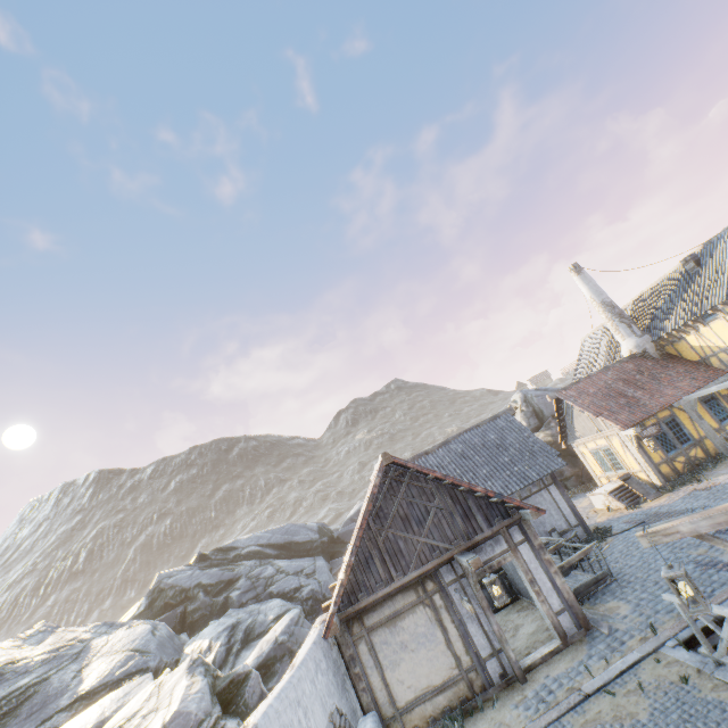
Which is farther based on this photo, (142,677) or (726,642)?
(142,677)

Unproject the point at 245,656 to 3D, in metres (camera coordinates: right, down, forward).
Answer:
(-4.98, 12.28, 15.26)

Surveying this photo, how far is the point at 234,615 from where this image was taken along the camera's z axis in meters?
18.9

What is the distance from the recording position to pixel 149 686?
10617 millimetres

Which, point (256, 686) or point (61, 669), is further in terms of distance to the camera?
point (61, 669)

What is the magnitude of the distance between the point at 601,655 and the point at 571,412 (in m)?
13.4

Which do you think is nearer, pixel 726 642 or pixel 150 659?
pixel 726 642

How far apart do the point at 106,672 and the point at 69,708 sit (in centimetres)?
157

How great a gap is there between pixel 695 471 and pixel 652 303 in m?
10.4

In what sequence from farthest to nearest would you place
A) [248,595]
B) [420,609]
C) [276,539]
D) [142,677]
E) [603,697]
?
1. [276,539]
2. [248,595]
3. [142,677]
4. [420,609]
5. [603,697]

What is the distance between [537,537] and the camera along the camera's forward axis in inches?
390

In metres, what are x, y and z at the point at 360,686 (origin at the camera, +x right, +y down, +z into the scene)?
(-0.09, 7.65, 8.63)

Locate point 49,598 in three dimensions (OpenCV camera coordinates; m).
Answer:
(-62.70, 46.83, 72.56)

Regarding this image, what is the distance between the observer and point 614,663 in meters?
7.59

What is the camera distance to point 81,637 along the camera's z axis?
17141 mm

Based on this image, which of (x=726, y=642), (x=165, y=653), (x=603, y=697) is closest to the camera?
(x=726, y=642)

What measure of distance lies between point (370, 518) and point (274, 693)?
4.14 meters

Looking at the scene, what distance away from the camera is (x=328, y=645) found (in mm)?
8883

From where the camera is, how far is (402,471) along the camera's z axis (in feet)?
33.5

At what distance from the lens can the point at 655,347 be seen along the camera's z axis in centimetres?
1998

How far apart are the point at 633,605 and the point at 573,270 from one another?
18955 mm

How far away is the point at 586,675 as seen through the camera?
777 centimetres

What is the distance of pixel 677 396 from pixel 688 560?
1000cm
